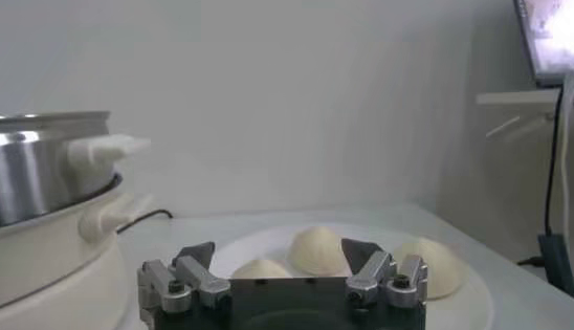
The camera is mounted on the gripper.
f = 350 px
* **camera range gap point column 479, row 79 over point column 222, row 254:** 0.252 m
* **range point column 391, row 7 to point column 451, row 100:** 0.223 m
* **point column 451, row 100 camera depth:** 0.723 m
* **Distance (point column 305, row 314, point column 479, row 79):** 0.737 m
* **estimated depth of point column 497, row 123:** 0.747 m
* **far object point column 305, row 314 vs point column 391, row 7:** point column 391, row 7
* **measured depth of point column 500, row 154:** 0.761 m
